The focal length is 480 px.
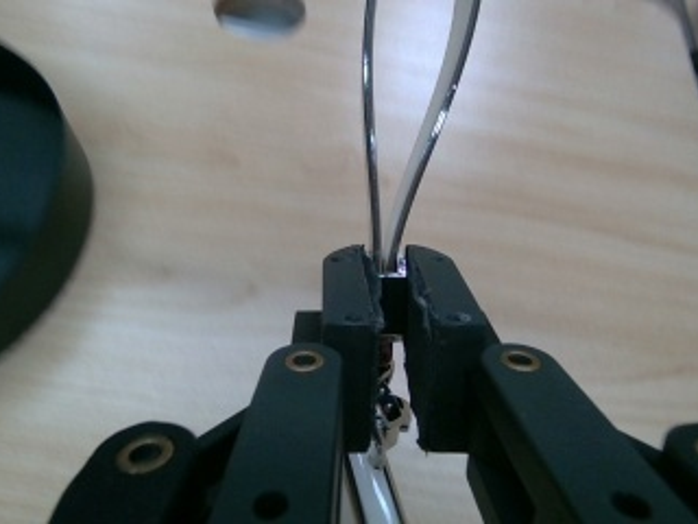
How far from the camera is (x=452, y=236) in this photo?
196 millimetres

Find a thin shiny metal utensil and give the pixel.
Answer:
[413,164]

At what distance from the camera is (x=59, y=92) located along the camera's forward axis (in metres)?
0.203

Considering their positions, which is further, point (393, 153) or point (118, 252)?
point (393, 153)

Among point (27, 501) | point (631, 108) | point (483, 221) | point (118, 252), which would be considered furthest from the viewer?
point (631, 108)

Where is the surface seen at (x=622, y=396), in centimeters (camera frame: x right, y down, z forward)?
(10.2, 5.0, 17.6)

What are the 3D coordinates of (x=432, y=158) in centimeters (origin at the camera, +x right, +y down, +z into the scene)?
(3.8, -4.6, 21.3)

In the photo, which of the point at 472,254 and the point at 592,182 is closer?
the point at 472,254

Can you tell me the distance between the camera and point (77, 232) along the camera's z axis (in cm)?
16.9

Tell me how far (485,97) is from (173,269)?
0.551 feet

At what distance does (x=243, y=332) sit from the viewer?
168 millimetres

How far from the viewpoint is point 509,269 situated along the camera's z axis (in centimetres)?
19.3

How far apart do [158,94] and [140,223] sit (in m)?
0.066

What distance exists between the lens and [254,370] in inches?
6.40

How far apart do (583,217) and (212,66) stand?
182 millimetres

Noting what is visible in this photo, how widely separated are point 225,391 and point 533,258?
132 millimetres

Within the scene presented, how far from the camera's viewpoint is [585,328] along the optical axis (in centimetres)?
18.6

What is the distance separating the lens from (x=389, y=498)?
13.7 centimetres
